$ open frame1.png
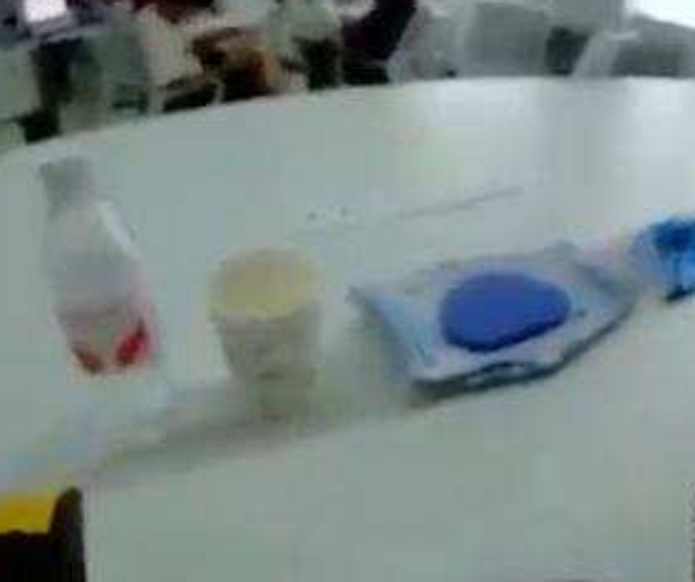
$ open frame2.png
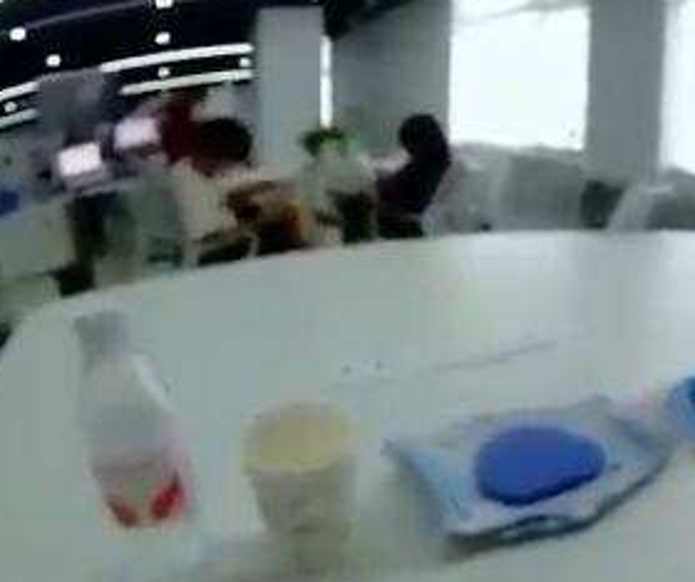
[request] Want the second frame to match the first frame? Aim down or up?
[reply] Down
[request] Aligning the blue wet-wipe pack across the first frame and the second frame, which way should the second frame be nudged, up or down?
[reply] Up
